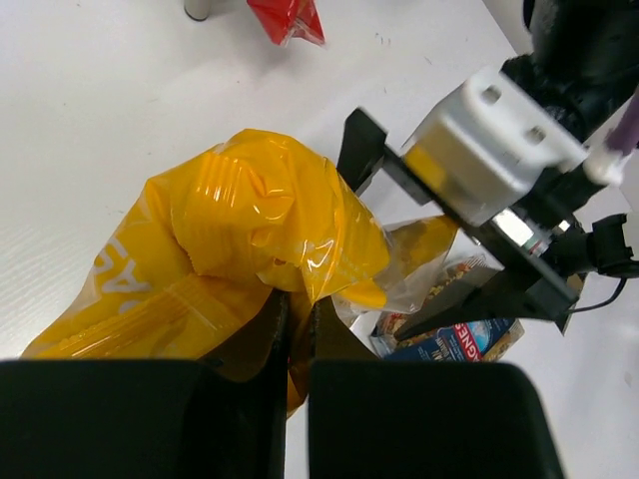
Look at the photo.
Ranking the spot at pixel [638, 207] and the spot at pixel [470, 346] by distance from the camera, which comes out farther? It's the spot at pixel [638, 207].
In this picture, how far from the camera is the spot at pixel [281, 150]? Roughly 13.5 centimeters.
Could you estimate how much farther the spot at pixel [42, 199] is from the camera than the spot at pixel [451, 139]? It's 19.9 centimeters farther away.
So how far away from us is the spot at pixel [492, 113] in this picture? 12.4 centimeters, roughly.
How far off is the spot at pixel [179, 287] from whoever took this picture? Around 13.5 centimeters.
Let me check the distance from the spot at pixel [451, 139] to the spot at pixel [638, 207]. Around 92.3 centimeters, point to point.
